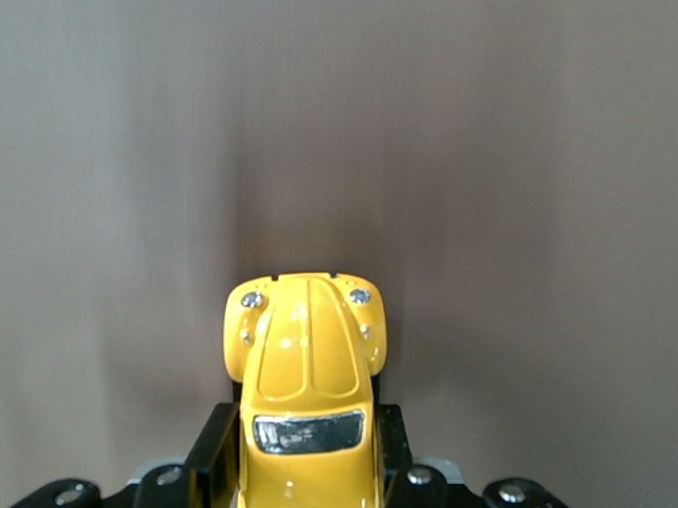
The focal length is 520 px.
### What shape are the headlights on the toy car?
The headlights are small and oval.

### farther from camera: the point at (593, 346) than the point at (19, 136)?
Yes.

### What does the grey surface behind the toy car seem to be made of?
Brushed metal, by the look of it.

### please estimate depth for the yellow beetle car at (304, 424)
About 6 inches.

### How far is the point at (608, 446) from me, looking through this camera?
About 8 inches.

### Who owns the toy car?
I can't tell from the photo who owns it.

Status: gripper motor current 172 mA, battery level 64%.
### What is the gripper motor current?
172 mA

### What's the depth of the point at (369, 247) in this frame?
About 7 inches.

